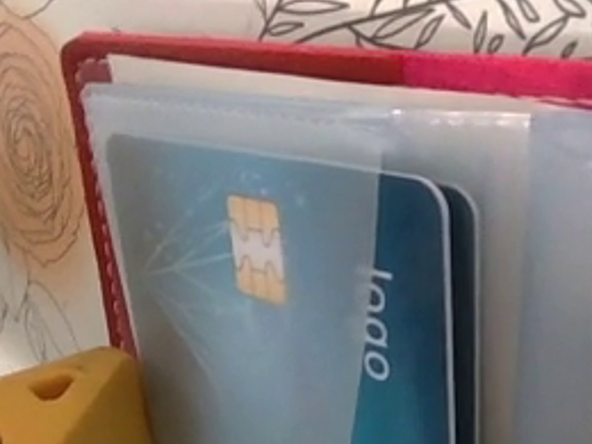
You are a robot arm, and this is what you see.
nearer item, the spot at pixel (x=58, y=288) vs the spot at pixel (x=506, y=142) = spot at pixel (x=506, y=142)
the spot at pixel (x=262, y=203)–the spot at pixel (x=477, y=28) distance (centimetres) = 2.9
lens-to-spot at pixel (x=133, y=424) distance (centimetres) = 11.9
d(the spot at pixel (x=58, y=288), the spot at pixel (x=319, y=187)) (centimetres) = 8.3
distance between the spot at pixel (x=178, y=35) and the spot at pixel (x=133, y=424) (centimetres) = 5.0
the spot at pixel (x=178, y=35) vs the spot at pixel (x=262, y=203) closest = spot at pixel (x=262, y=203)
range to the spot at pixel (x=319, y=187) (centimetres) = 8.9
distance camera to the spot at pixel (x=477, y=28) (centimetres) = 8.2
